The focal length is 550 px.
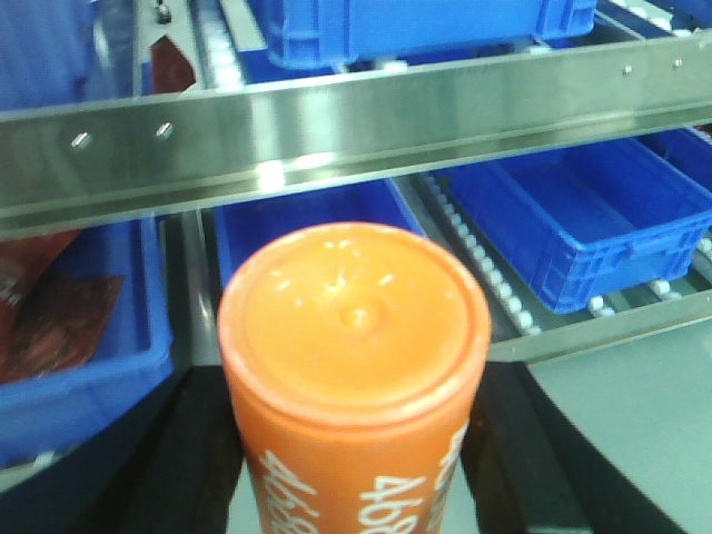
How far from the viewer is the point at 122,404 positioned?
0.760 m

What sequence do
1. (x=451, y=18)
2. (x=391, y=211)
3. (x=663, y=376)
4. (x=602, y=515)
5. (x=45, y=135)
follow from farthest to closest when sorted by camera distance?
(x=663, y=376)
(x=391, y=211)
(x=451, y=18)
(x=45, y=135)
(x=602, y=515)

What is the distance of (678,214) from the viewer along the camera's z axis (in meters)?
1.093

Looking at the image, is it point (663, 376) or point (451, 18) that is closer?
point (451, 18)

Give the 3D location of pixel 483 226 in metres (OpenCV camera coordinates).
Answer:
(0.302, -0.036, 1.157)

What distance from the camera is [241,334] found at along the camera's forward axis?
0.094 m

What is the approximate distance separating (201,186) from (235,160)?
3.5cm

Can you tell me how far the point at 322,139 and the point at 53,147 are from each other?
0.200m

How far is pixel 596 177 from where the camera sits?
1242 mm

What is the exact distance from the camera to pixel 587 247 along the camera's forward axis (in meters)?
0.910

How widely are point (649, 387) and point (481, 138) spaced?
2.962 feet

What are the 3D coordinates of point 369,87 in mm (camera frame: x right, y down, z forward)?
(26, -129, 457)

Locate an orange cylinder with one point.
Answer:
[354,324]

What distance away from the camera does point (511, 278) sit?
1.134 m

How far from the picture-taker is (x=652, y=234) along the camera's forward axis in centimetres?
95.0

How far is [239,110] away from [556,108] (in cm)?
29.9

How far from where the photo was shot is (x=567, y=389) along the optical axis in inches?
46.05
